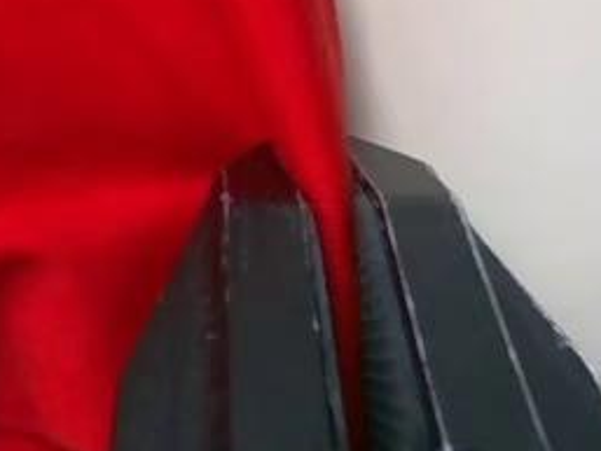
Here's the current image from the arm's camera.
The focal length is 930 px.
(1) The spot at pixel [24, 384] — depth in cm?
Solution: About 9cm
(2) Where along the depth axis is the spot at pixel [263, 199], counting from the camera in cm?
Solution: About 7cm
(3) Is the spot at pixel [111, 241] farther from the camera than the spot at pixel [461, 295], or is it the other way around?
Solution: The spot at pixel [111, 241]
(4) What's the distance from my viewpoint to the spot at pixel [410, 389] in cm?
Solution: About 7cm
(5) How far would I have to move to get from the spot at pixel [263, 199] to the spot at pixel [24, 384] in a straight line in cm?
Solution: About 3cm
